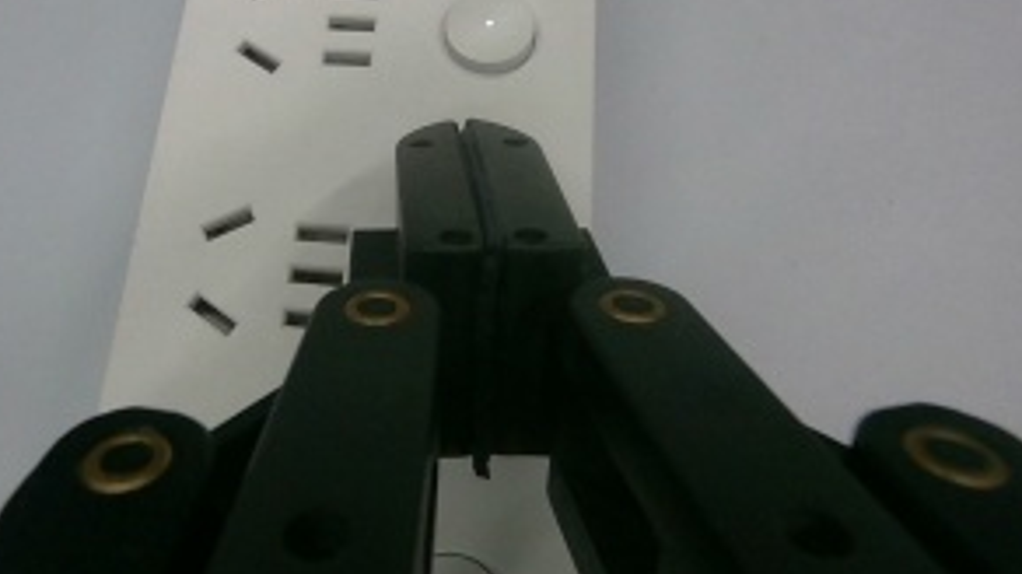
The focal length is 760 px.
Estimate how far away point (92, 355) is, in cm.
14.2
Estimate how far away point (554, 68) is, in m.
0.123
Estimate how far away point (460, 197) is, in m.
0.090
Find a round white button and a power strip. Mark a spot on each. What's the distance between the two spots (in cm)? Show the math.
Round white button: pixel (488, 19), depth ≈ 12.4 cm
Power strip: pixel (390, 12), depth ≈ 12.8 cm
Difference across the image ≈ 1.6 cm
Depth difference = 12.8 − 12.4 = 0.4 cm
Total distance = √(difference across the image² + depth difference²) = √(1.6² + 0.4²) = 1.6 cm
